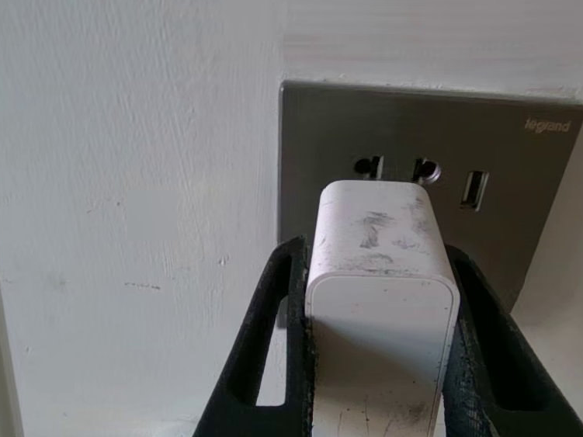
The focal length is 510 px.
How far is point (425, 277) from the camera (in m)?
0.10
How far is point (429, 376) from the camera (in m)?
0.11
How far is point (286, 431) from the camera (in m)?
0.08
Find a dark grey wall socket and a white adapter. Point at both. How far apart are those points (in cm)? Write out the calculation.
Dark grey wall socket: pixel (512, 193), depth ≈ 15.9 cm
White adapter: pixel (382, 318), depth ≈ 9.9 cm
Gap across the image ≈ 5.8 cm
Depth gap = 15.9 - 9.9 = 6.0 cm
Total distance = √(gap across the image² + depth gap²) = √(5.8² + 6.0²) = 8.3 cm
